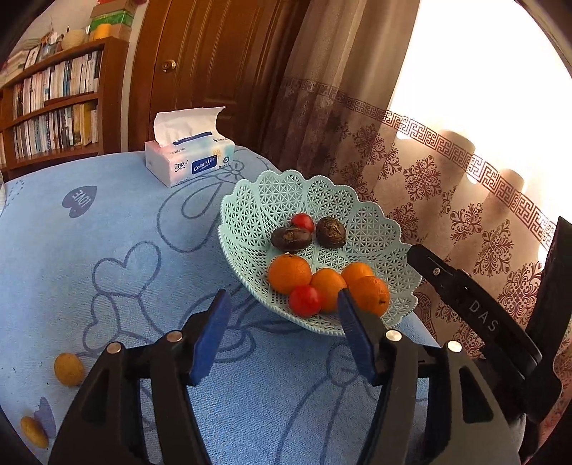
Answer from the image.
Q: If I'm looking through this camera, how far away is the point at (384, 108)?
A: 618 mm
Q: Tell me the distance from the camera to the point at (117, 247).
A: 178 mm
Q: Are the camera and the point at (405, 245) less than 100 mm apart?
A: No
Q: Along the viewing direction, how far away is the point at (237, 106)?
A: 996 mm
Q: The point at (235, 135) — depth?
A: 1097 mm
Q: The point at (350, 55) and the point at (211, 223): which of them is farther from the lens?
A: The point at (350, 55)
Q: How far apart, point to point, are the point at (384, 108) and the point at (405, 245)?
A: 632 mm
